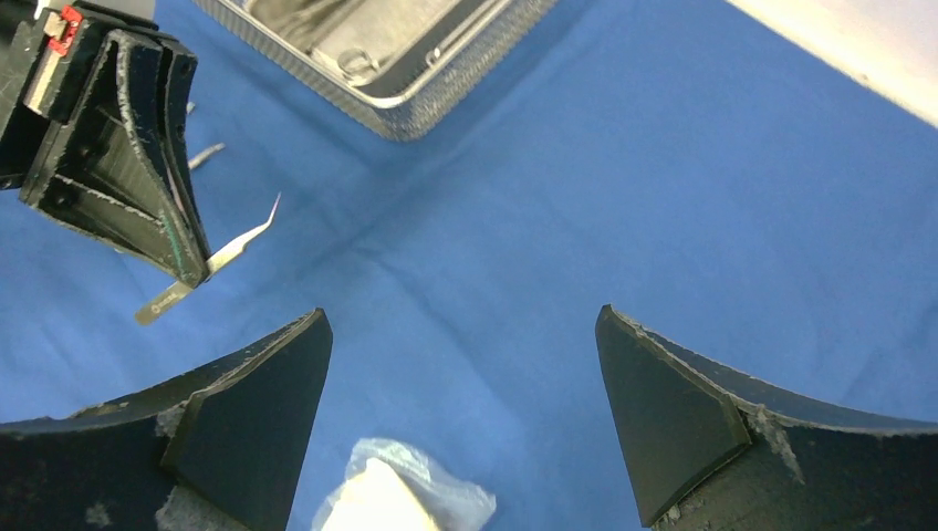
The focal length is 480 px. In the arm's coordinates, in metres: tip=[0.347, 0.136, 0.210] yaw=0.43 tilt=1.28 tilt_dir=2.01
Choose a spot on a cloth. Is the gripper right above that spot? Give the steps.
Cloth: at (666, 174)
Where the gripper would land: (478, 398)
Error right in the image ≈ 0.154 m
Error up in the image ≈ 0.173 m
Image right, in the arm's axes = (cos(yaw), sin(yaw)) = (cos(0.43), sin(0.43)) = (0.909, 0.417)
Image up, in the arm's axes = (-sin(yaw), cos(yaw)) = (-0.417, 0.909)
Move = error right × image right + error up × image up = 0.154 × (0.909, 0.417) + 0.173 × (-0.417, 0.909) = (0.068, 0.221) m
Goal = tip + move = (0.347, 0.136) + (0.068, 0.221) = (0.415, 0.357) m
Length of the move = √(0.068² + 0.221²) = 0.231 m
Lined up (within 0.02 m)? 0.231 ≥ 0.02, so no
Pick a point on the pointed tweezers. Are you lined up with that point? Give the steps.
Pointed tweezers: at (167, 299)
Where the gripper would land: (478, 398)
Error right in the image ≈ -0.174 m
Error up in the image ≈ 0.046 m
Image right, in the arm's axes = (cos(yaw), sin(yaw)) = (cos(0.43), sin(0.43)) = (0.909, 0.417)
Image up, in the arm's axes = (-sin(yaw), cos(yaw)) = (-0.417, 0.909)
Move = error right × image right + error up × image up = -0.174 × (0.909, 0.417) + 0.046 × (-0.417, 0.909) = (-0.177, -0.031) m
Goal = tip + move = (0.347, 0.136) + (-0.177, -0.031) = (0.170, 0.105) m
Length of the move = √((-0.177)² + (-0.031)²) = 0.180 m
Lined up (within 0.02 m)? 0.180 ≥ 0.02, so no
